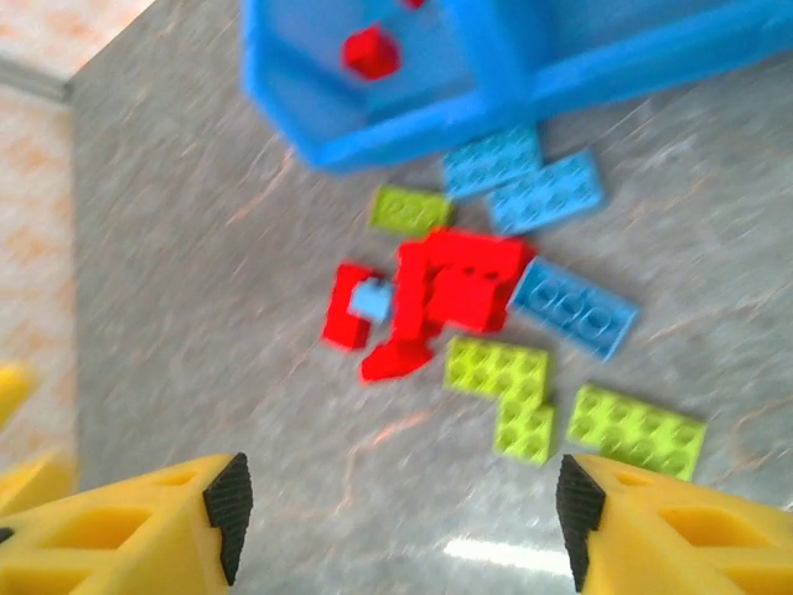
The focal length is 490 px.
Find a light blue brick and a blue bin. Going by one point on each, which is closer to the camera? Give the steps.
Light blue brick: pixel (565, 303), depth ≈ 27.5 cm
Blue bin: pixel (488, 65), depth ≈ 24.6 cm
Comparison: 24.6 < 27.5
Answer: blue bin
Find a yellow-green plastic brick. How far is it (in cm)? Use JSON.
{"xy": [635, 433], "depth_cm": 25.9}
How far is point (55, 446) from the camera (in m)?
0.703
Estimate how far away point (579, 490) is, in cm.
8.4
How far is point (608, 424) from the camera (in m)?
0.267
